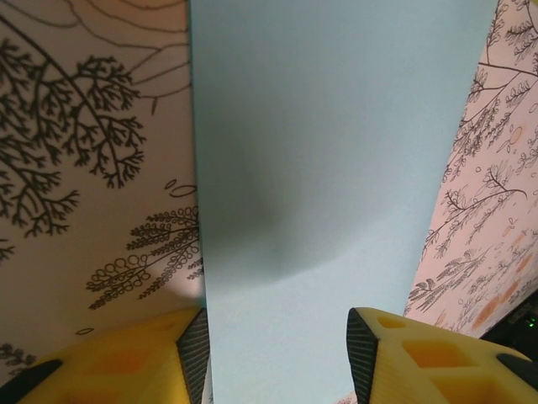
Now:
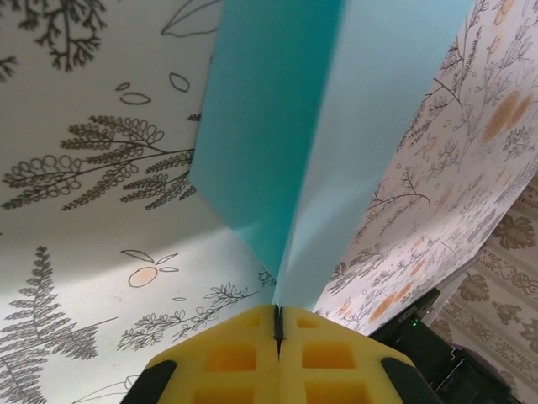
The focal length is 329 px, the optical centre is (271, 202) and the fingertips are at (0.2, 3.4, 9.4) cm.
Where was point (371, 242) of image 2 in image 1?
[460, 252]
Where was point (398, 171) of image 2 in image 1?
[479, 174]
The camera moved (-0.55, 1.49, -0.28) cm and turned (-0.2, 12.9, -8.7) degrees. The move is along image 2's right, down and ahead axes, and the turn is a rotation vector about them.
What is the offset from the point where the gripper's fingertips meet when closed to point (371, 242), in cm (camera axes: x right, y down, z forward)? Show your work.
In image 1: (460, 252)
Lens distortion: small
With the camera's turn undone = (460, 252) rotated by (0.2, -12.9, 8.7) degrees = (363, 266)
Disparity in y = 266 - 242 = 24 px
Pixels from centre = 266 - 202 = 64 px
Depth = (focal length * move down - pixels from centre * move ahead) / disparity = (329 * 1.49 - 64 * (-0.28)) / 24 = (490.21 - (-17.92)) / 24 = 508.13 / 24 = 21.2 cm
Right of the camera = (x - centre x) * depth / focal length = (371 - 271) * 21.2 / 329 = 6.4 cm
Down from the camera = (y - centre y) * depth / focal length = (242 - 202) * 21.2 / 329 = 2.6 cm
Offset = (right, down, depth) - fingertips = (6.4, 2.6, 21.2) - (0.2, 3.4, 9.4) = (6.2, -0.8, 11.8) cm
Between the fingers? no
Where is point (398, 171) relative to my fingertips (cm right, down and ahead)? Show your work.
In image 1: (479, 174)
Lens distortion: small
With the camera's turn undone = (479, 174) rotated by (0.2, -12.9, 8.7) degrees = (389, 199)
Disparity in y = 199 - 171 = 28 px
Pixels from centre = 199 - 202 = -3 px
Depth = (focal length * move down - pixels from centre * move ahead) / disparity = (329 * 1.49 - (-3) * (-0.28)) / 28 = (490.21 - 0.84) / 28 = 489.37 / 28 = 17.5 cm
Right of the camera = (x - centre x) * depth / focal length = (398 - 271) * 17.5 / 329 = 6.8 cm
Down from the camera = (y - centre y) * depth / focal length = (171 - 202) * 17.5 / 329 = -1.6 cm
Offset = (right, down, depth) - fingertips = (6.8, -1.6, 17.5) - (0.2, 3.4, 9.4) = (6.6, -5.0, 8.1) cm
Between the fingers? no
